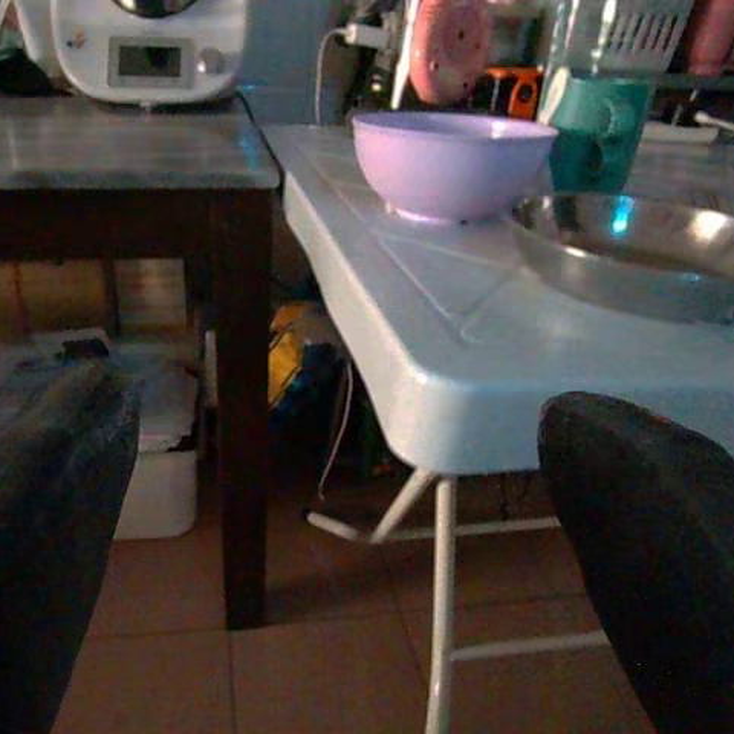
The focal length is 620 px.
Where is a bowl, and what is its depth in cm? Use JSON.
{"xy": [439, 167], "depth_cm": 40.1}
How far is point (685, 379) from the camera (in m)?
0.25
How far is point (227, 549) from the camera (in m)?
0.86
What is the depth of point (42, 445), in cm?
7.3
